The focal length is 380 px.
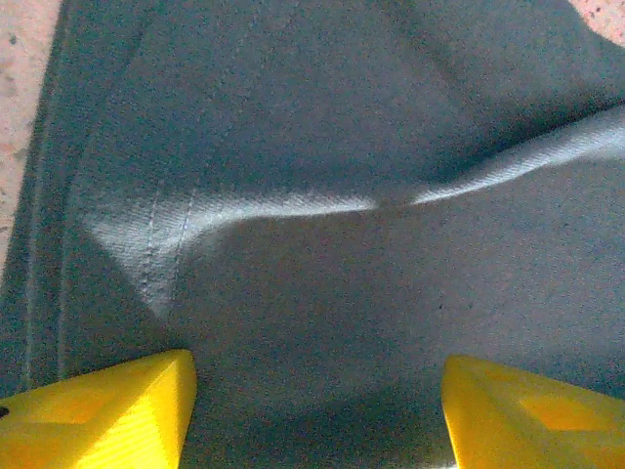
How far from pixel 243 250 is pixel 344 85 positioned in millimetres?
48

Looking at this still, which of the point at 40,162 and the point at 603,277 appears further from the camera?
the point at 603,277

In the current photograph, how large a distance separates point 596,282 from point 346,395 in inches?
3.81

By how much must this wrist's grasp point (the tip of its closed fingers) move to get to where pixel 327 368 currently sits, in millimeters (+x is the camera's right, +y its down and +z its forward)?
(3, 1, 7)

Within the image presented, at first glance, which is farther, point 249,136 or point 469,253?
point 469,253

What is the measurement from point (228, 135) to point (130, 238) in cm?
3.2

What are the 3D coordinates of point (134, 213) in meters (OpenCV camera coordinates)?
(-0.039, -0.005, 0.083)

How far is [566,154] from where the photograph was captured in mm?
117

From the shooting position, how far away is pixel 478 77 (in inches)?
4.19

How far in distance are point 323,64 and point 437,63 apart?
33mm

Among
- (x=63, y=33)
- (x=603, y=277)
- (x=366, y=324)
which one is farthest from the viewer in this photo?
(x=603, y=277)

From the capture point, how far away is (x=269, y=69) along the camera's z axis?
9.0 centimetres

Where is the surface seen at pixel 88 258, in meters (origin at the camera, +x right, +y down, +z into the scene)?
(-0.050, 0.005, 0.085)

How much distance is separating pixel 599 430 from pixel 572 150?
0.09m

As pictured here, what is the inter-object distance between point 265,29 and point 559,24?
3.51 inches

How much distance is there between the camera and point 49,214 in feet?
0.28

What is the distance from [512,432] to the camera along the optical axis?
0.06 m

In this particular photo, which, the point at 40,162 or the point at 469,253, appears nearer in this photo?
the point at 40,162

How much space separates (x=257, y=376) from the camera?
94 mm

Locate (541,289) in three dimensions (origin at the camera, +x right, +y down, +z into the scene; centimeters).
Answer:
(7.5, 1.8, 12.3)

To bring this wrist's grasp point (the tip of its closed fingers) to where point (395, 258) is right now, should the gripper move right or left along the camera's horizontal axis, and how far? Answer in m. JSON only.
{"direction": "right", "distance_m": 0.022}

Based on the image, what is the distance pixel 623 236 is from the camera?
0.429 ft

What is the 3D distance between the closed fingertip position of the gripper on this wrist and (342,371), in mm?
11

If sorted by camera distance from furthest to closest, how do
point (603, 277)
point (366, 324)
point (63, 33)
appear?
point (603, 277) → point (366, 324) → point (63, 33)

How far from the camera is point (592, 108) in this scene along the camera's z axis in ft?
0.40

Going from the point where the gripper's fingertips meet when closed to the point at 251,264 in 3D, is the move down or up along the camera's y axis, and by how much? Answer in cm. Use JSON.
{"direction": "up", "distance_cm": 2.7}

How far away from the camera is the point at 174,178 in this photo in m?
0.09
